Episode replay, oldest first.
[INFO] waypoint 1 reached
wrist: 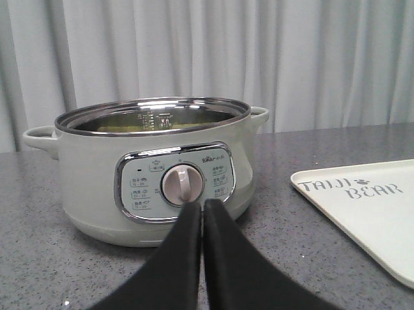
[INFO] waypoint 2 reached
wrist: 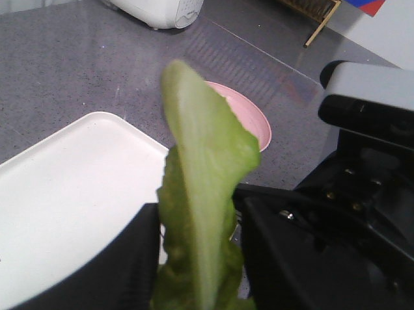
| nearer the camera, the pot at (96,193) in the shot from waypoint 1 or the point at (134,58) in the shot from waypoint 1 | pot at (96,193) in the shot from waypoint 1 |
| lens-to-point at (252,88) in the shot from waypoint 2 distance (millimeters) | 735 |
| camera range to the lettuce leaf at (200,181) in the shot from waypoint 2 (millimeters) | 103 |
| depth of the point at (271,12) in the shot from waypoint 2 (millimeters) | 1180 |
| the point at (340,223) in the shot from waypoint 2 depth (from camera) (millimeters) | 158 |
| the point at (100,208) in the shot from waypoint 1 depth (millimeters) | 317 |
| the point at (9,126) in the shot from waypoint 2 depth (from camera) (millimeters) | 424 |
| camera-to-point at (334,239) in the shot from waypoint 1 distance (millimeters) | 358 |
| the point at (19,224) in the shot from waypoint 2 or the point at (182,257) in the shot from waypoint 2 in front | point at (182,257) in the shot from waypoint 2 |
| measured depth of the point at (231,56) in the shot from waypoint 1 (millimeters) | 757 |
